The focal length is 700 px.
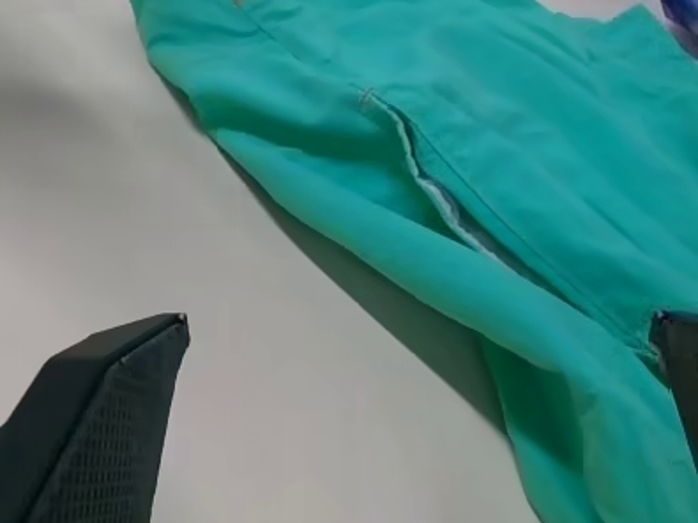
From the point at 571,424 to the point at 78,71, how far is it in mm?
218

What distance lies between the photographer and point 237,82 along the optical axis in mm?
268

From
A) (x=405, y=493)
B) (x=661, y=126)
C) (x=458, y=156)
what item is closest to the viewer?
(x=405, y=493)

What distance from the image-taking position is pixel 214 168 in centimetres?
25.6

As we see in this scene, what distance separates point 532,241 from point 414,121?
6.0 cm

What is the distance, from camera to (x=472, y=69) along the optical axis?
0.320 meters

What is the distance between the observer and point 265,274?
0.225 metres

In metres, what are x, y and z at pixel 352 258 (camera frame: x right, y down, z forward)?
(0.001, -0.001, 0.241)

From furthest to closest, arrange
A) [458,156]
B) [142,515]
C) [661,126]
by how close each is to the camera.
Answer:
[661,126], [458,156], [142,515]

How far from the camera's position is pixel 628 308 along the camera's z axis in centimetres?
22.7

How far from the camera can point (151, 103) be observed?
10.62 inches

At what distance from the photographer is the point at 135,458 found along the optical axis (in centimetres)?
8.1

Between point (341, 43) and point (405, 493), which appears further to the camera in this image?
point (341, 43)

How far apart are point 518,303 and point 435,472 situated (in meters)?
0.052

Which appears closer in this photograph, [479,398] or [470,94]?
[479,398]

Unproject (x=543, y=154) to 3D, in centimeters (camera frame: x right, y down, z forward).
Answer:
(8.2, -4.5, 29.1)

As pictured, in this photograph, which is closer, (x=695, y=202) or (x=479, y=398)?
(x=479, y=398)

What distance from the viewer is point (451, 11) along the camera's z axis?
0.361m

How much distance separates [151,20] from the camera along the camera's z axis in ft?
0.979

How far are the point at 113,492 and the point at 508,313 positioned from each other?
13.7 centimetres

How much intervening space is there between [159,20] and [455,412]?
207 millimetres

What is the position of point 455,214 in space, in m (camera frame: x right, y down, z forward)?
(0.036, -0.016, 0.238)
